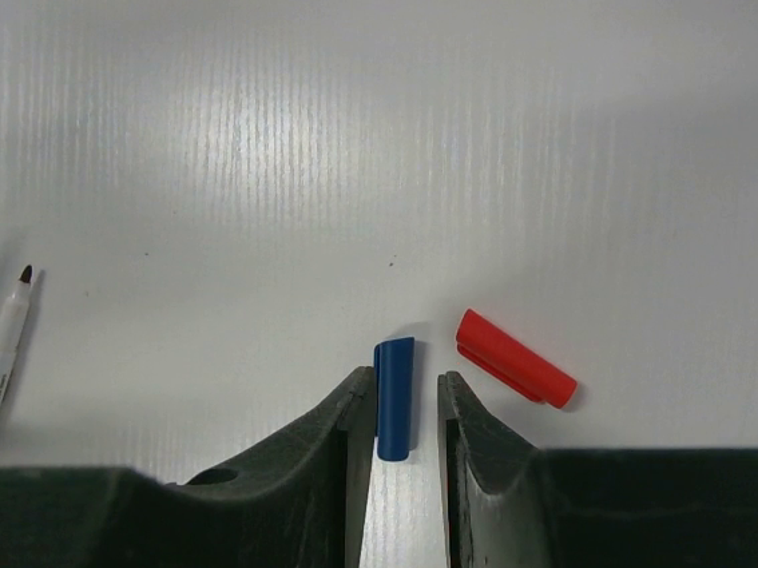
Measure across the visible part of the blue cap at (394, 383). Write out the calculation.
Physical size ≈ 4.0 cm
Edges: (394, 340), (394, 460)
Size in the image = 460 - 340 = 120 px
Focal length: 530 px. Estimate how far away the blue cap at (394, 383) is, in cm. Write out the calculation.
Depth = focal length · physical size / size in the image = 530 · 4.0 / 120 = 17.7 cm
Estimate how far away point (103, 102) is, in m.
0.20
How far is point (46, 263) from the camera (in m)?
0.21
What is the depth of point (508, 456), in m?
0.08
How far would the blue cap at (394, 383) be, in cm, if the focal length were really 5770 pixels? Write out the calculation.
Depth = focal length · physical size / size in the image = 5770 · 4.0 / 120 = 192.3 cm
